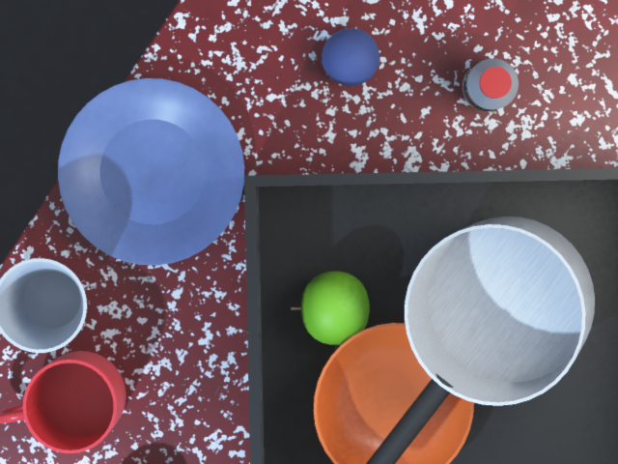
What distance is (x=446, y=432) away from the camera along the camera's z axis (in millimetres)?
2223

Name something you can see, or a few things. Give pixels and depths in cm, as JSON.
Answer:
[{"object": "plate", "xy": [151, 171], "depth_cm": 223.0}, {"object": "cup", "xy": [41, 305], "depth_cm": 223.3}]

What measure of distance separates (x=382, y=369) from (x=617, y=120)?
0.341 m

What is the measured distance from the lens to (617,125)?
223.2cm

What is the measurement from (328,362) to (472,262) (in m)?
0.170

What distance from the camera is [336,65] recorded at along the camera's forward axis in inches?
85.81

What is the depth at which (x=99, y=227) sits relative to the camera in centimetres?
222.1

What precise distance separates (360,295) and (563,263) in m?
0.199

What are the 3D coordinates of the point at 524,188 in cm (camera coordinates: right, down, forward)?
(21.5, -4.4, 223.1)

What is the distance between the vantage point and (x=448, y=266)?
2.176m

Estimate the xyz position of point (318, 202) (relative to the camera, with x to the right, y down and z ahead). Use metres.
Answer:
(0.009, -0.029, 2.232)

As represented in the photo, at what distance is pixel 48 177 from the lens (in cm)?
307.7

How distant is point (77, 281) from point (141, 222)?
130mm

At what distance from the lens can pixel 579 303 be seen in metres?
2.149

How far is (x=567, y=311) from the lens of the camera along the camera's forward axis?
215.3 cm
